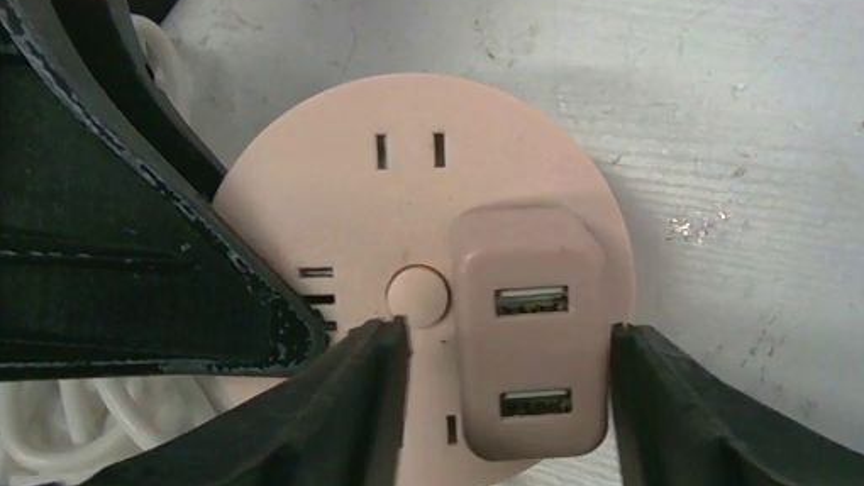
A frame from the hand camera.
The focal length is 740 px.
Q: If you slide a card upward over the picture from the bottom, which of the plug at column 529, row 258 or the socket disappears later? Answer in JSON.
A: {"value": "the socket"}
Q: If this photo were flipped upside down, would the plug appear below the socket? Answer in JSON.
A: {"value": "no"}
